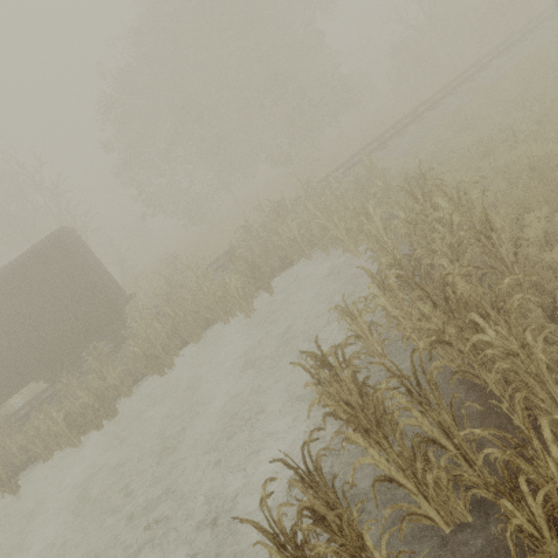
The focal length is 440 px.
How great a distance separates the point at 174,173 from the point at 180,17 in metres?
11.5

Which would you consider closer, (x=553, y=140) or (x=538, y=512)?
(x=538, y=512)

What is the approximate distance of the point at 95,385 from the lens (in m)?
13.3

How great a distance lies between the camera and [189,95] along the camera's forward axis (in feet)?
81.8

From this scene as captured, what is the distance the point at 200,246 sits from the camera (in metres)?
22.6

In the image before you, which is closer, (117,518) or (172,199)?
(117,518)

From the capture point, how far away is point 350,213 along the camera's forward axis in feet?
33.8

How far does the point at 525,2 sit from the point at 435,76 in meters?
5.91

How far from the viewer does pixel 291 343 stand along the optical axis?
10854 millimetres

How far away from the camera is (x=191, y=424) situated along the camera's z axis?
35.0ft

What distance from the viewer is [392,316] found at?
7198 mm

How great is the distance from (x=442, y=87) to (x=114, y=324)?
18112mm

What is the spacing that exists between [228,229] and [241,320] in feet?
41.7

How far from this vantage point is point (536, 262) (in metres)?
6.65

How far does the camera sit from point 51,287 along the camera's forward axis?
598 inches

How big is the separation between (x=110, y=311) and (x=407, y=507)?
1347 cm

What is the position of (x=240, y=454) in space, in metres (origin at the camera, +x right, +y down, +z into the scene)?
(-0.75, 3.21, 8.52)

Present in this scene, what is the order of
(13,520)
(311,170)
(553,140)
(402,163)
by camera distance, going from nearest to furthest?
(553,140) < (13,520) < (402,163) < (311,170)

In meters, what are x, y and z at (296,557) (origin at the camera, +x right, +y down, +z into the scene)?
(0.14, 2.53, 4.36)

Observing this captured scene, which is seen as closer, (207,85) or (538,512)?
(538,512)

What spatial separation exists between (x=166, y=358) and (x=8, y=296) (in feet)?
20.5

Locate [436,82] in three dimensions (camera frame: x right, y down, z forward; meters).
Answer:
(9.22, -11.66, 25.34)

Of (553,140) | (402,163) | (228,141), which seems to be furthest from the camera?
(228,141)
